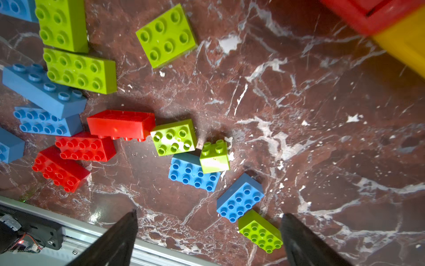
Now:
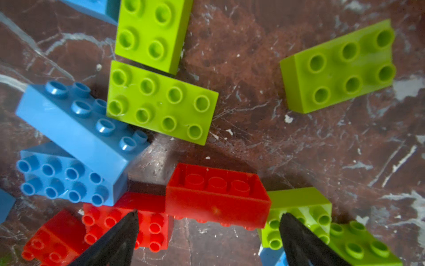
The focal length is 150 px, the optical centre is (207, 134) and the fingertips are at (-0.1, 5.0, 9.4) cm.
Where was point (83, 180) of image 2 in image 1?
[49, 121]
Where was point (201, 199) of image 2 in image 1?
[105, 124]
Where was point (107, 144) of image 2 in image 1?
[51, 96]
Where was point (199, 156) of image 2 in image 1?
[117, 104]
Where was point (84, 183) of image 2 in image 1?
[51, 123]
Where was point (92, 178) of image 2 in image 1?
[52, 118]
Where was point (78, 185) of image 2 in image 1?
[48, 125]
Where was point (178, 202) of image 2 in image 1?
[95, 127]
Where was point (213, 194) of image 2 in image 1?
[110, 120]
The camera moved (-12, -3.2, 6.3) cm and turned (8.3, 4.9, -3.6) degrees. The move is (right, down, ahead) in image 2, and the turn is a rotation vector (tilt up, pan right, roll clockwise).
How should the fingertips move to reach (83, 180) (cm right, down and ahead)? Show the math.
Match in image 1: (49, 121)
Lens distortion: small
Corrected for the turn = (49, 121) rotated by (-8.3, -4.9, 3.6) degrees = (21, 131)
Parallax in x = 21 - 83 = -62 px
Pixels from centre = 21 - 207 = -186 px
Depth = (focal length * move right - pixels from centre * move ahead) / parallax = (150 * (-12) - (-186) * 6.3) / (-62) = (-1800 - (-1171.8)) / (-62) = -628.2 / (-62) = 10.1 cm
Right of the camera ~ -8.3 cm
Down from the camera ~ 2.9 cm
From the fingertips = (right, down, depth) - fingertips = (-8.3, 2.9, 10.1) - (-0.1, 5.0, 9.4) = (-8.2, -2.1, 0.7) cm
Between the fingers? no
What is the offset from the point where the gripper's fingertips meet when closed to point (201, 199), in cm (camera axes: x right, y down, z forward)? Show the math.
Match in image 1: (105, 124)
Lens distortion: small
Corrected for the turn = (105, 124) rotated by (-8.3, -4.9, 3.6) degrees = (86, 139)
Parallax in x = 86 - 201 = -115 px
Pixels from centre = 86 - 207 = -121 px
Depth = (focal length * move right - pixels from centre * move ahead) / parallax = (150 * (-12) - (-121) * 6.3) / (-115) = (-1800 - (-762.3)) / (-115) = -1037.7 / (-115) = 9.0 cm
Right of the camera ~ -0.4 cm
Down from the camera ~ 3.7 cm
From the fingertips = (right, down, depth) - fingertips = (-0.4, 3.7, 9.0) - (-0.1, 5.0, 9.4) = (-0.3, -1.3, -0.4) cm
Between the fingers? maybe
